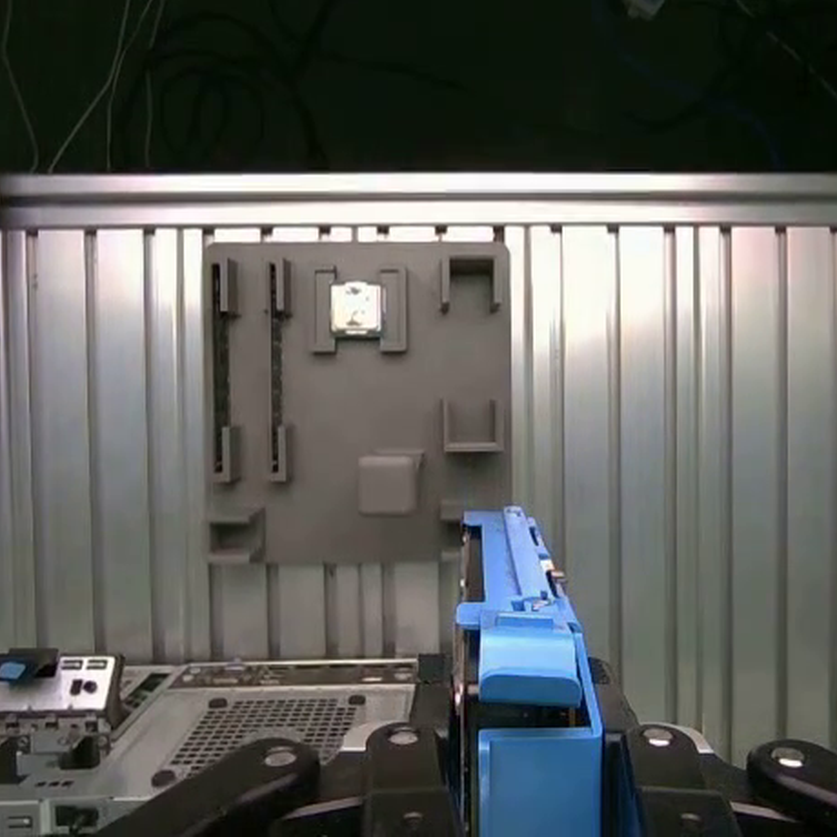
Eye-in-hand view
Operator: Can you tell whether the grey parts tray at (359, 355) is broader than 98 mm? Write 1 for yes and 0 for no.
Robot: 1
